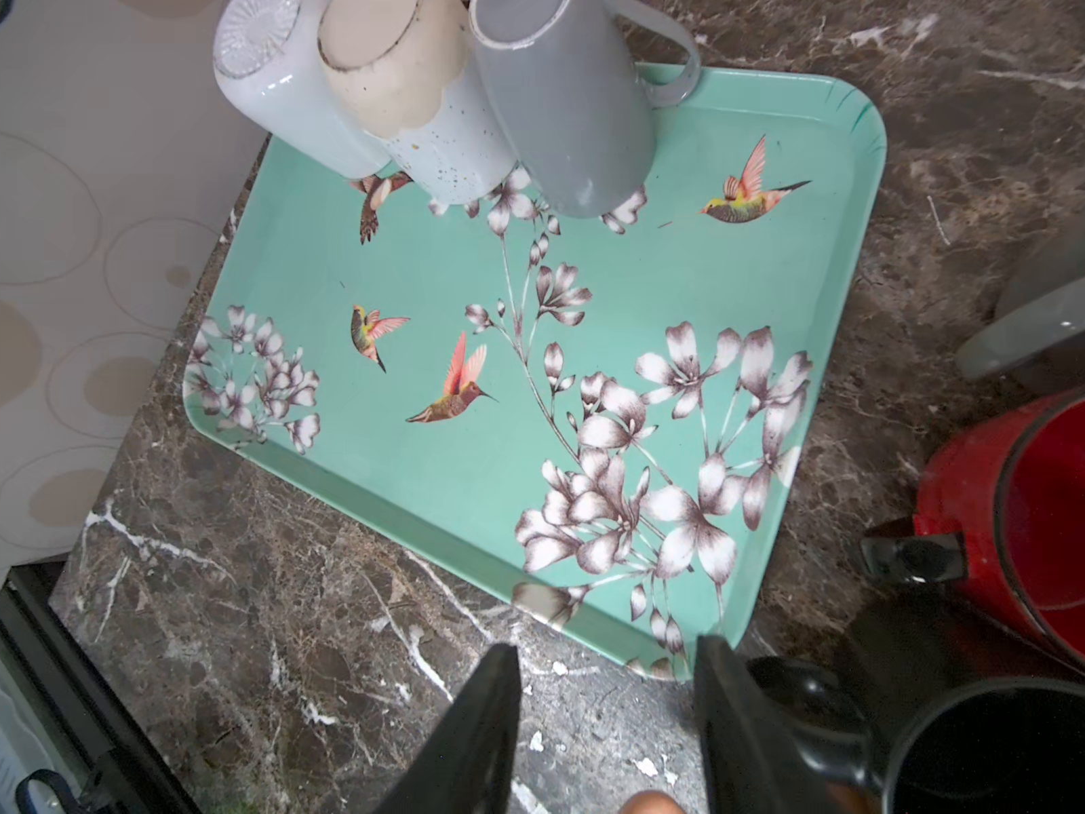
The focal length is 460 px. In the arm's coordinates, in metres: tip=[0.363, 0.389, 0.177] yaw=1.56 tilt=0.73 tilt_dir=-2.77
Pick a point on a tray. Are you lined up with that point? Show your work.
Tray: pixel (565, 490)
Where the gripper would land if lowered vertically: (697, 564)
Gap right in the picture ~ -0.075 m
Gap up in the picture ~ 0.037 m
Picture right, in the arm's axes = (cos(yaw), sin(yaw)) = (cos(1.56), sin(1.56)) = (0.011, 1.000)
Picture up, in the arm's axes = (-sin(yaw), cos(yaw)) = (-1.000, 0.011)
Move = gap right * picture right + gap up * picture up = -0.075 * (0.011, 1.000) + 0.037 * (-1.000, 0.011) = (-0.038, -0.075) m
New position = tip + move = (0.363, 0.389) + (-0.038, -0.075) = (0.325, 0.314) m
Length of the move = sqrt((-0.038)**2 + (-0.075)**2) = 0.084 m
Lined up (within 0.02 m)? 0.084 >= 0.02, so no
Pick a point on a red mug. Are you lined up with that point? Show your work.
Red mug: pixel (1080, 515)
Where the gripper would land if lowered vertically: (697, 564)
Gap right in the picture ~ 0.161 m
Gap up in the picture ~ 0.025 m
Picture right, in the arm's axes = (cos(yaw), sin(yaw)) = (cos(1.56), sin(1.56)) = (0.011, 1.000)
Picture up, in the arm's axes = (-sin(yaw), cos(yaw)) = (-1.000, 0.011)
Move = gap right * picture right + gap up * picture up = 0.161 * (0.011, 1.000) + 0.025 * (-1.000, 0.011) = (-0.023, 0.161) m
New position = tip + move = (0.363, 0.389) + (-0.023, 0.161) = (0.340, 0.550) m
Length of the move = sqrt((-0.023)**2 + 0.161**2) = 0.163 m
Lined up (within 0.02 m)? 0.163 >= 0.02, so no
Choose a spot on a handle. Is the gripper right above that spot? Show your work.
Handle: pixel (1003, 349)
Where the gripper would land if lowered vertically: (697, 564)
Gap right in the picture ~ 0.111 m
Gap up in the picture ~ 0.076 m
Picture right, in the arm's axes = (cos(yaw), sin(yaw)) = (cos(1.56), sin(1.56)) = (0.011, 1.000)
Picture up, in the arm's axes = (-sin(yaw), cos(yaw)) = (-1.000, 0.011)
Move = gap right * picture right + gap up * picture up = 0.111 * (0.011, 1.000) + 0.076 * (-1.000, 0.011) = (-0.075, 0.112) m
New position = tip + move = (0.363, 0.389) + (-0.075, 0.112) = (0.288, 0.501) m
Length of the move = sqrt((-0.075)**2 + 0.112**2) = 0.135 m
Lined up (within 0.02 m)? 0.135 >= 0.02, so no
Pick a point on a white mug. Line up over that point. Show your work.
White mug: pixel (393, 46)
Where the gripper would land if lowered vertically: (697, 564)
Gap right in the picture ~ -0.129 m
Gap up in the picture ~ 0.241 m
Picture right, in the arm's axes = (cos(yaw), sin(yaw)) = (cos(1.56), sin(1.56)) = (0.011, 1.000)
Picture up, in the arm's axes = (-sin(yaw), cos(yaw)) = (-1.000, 0.011)
Move = gap right * picture right + gap up * picture up = -0.129 * (0.011, 1.000) + 0.241 * (-1.000, 0.011) = (-0.242, -0.126) m
New position = tip + move = (0.363, 0.389) + (-0.242, -0.126) = (0.121, 0.263) m
Length of the move = sqrt((-0.242)**2 + (-0.126)**2) = 0.273 m
Already lined up (within 0.02 m)? 0.273 >= 0.02, so no
